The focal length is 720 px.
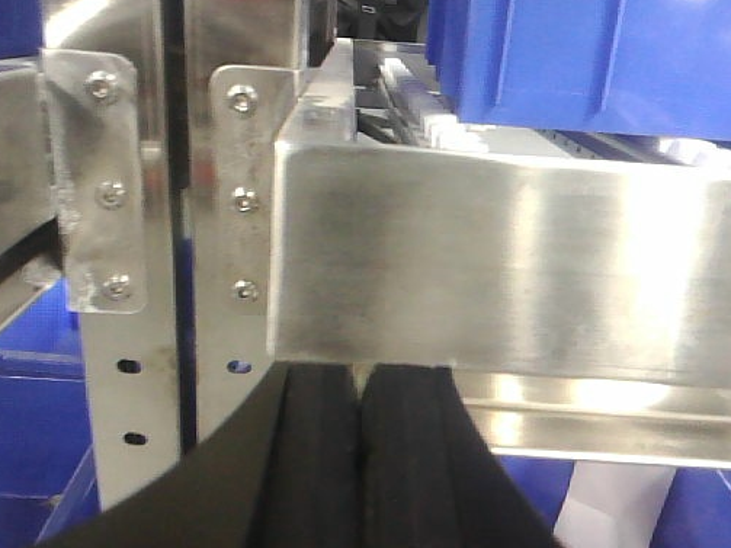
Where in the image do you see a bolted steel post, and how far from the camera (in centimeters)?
(239,162), 32.2 centimeters

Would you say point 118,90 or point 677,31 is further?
point 677,31

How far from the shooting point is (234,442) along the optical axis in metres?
0.088

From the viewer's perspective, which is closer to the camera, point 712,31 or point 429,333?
point 429,333

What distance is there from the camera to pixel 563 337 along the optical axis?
0.720ft

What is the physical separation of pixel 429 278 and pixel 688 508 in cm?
75.8

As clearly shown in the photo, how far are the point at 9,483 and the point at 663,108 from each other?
0.813 m

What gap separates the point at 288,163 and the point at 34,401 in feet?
2.310

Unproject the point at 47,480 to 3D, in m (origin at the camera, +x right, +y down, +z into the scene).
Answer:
(-0.377, 0.245, 0.850)

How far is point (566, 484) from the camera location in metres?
0.866

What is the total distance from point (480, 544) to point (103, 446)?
1.161 feet

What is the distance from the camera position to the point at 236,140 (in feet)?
1.039

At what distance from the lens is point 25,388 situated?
0.784 metres

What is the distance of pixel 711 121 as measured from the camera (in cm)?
44.4

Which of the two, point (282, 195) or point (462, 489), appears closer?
point (462, 489)

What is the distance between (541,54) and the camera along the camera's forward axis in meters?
0.423

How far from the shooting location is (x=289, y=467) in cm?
8.5

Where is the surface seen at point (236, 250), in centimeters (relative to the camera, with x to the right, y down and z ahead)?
(-6.2, -1.1, 34.2)
